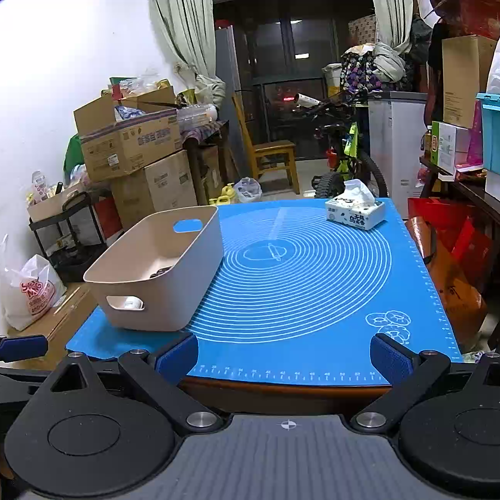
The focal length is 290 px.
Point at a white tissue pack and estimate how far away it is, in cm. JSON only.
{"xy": [357, 209], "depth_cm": 69.0}
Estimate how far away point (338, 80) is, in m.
2.277
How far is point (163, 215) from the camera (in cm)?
64.3
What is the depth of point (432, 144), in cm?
117.1
